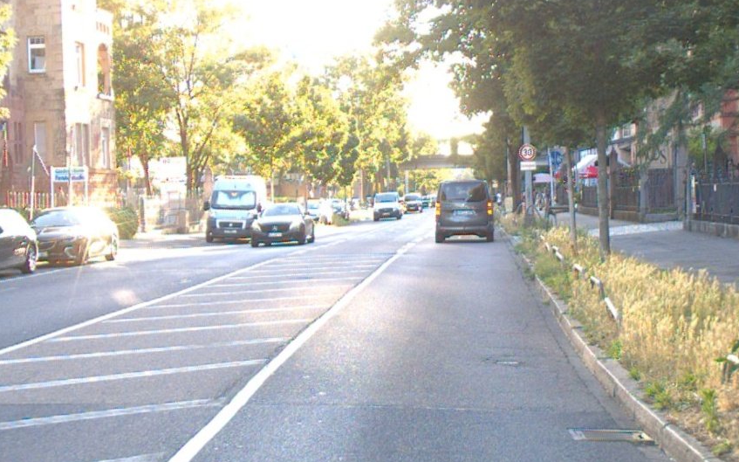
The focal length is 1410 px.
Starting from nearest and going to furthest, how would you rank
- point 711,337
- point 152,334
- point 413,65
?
point 711,337 → point 152,334 → point 413,65

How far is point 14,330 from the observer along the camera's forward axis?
17.2 metres

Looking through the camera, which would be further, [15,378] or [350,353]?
[350,353]

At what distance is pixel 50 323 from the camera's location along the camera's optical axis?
17887mm

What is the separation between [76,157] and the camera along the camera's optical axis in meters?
63.8

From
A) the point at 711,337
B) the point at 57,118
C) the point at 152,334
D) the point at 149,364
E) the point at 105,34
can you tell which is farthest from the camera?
the point at 105,34

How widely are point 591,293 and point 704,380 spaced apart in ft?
22.8

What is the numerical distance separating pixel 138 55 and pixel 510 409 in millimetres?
70735

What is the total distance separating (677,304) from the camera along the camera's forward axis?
14410 mm

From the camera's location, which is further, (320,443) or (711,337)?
(711,337)

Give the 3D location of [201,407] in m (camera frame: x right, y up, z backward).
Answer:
(-1.22, -1.22, -10.35)

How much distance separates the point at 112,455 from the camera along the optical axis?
28.1 ft

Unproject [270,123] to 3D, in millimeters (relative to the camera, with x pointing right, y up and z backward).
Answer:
(-4688, 4890, -67211)

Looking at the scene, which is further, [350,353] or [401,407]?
[350,353]

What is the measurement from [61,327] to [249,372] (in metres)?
5.31

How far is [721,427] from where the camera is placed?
28.0 feet

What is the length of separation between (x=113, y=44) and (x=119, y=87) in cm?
827

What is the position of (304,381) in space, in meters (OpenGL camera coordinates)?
(-0.55, -1.20, -11.89)

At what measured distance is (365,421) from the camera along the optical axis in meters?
9.84

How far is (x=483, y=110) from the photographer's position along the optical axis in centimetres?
5483

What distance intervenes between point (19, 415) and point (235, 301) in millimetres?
10839

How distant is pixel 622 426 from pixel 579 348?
496 cm

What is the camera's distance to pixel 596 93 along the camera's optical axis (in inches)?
831
